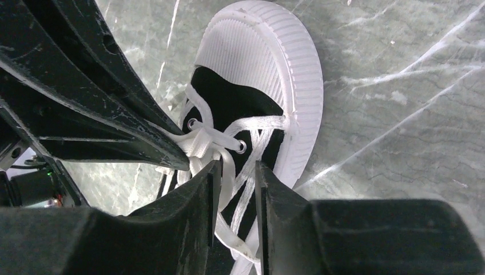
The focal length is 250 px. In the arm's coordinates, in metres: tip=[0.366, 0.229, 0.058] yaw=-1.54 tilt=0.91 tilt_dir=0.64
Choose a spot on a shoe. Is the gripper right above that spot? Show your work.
Shoe: at (251, 114)
Where the gripper would land: (242, 165)
Error right in the image ≈ 0.005 m
Error up in the image ≈ 0.032 m
Image right, in the arm's axes = (cos(yaw), sin(yaw)) = (cos(-1.54), sin(-1.54)) = (0.031, -1.000)
Image up, in the arm's axes = (-sin(yaw), cos(yaw)) = (1.000, 0.031)
Move = error right × image right + error up × image up = 0.005 × (0.031, -1.000) + 0.032 × (1.000, 0.031) = (0.032, -0.004) m
Goal = tip + move = (0.366, 0.229) + (0.032, -0.004) = (0.398, 0.225) m
Length of the move = √(0.032² + (-0.004)²) = 0.032 m
Lined up (within 0.02 m)? 0.032 ≥ 0.02, so no
